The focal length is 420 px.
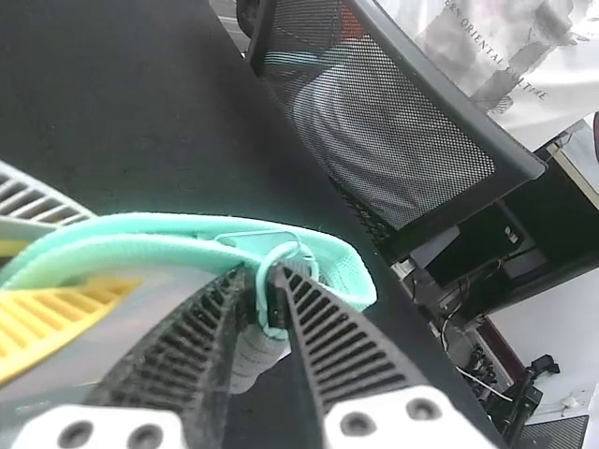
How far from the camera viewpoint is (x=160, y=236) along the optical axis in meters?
0.124

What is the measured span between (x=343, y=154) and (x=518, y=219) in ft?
2.611

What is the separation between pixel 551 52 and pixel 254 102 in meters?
0.376

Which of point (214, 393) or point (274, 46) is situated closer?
point (214, 393)

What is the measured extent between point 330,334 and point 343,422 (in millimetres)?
27

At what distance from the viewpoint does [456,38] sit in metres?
0.598

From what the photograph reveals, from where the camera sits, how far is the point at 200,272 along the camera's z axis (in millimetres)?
137

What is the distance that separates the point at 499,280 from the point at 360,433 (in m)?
1.391

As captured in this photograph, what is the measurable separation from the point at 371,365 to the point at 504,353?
1.506 meters

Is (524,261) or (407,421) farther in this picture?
(524,261)

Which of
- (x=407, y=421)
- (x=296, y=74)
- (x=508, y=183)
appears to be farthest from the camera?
(x=296, y=74)

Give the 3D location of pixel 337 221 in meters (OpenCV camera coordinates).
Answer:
(0.054, 0.003, 0.511)

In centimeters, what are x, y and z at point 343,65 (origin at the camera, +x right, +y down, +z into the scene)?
(6.9, -21.0, 58.3)

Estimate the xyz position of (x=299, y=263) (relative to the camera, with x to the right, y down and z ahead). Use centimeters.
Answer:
(0.2, 1.6, 15.4)

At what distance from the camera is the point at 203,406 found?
81 mm

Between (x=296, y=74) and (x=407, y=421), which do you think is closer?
(x=407, y=421)

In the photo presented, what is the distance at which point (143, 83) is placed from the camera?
46.0cm

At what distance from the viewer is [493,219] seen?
1.230 metres

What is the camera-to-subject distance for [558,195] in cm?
111.0

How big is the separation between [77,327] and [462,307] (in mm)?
1472

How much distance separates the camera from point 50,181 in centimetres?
34.0

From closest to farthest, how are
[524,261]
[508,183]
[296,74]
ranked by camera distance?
[508,183], [296,74], [524,261]

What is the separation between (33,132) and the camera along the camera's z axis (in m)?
0.356
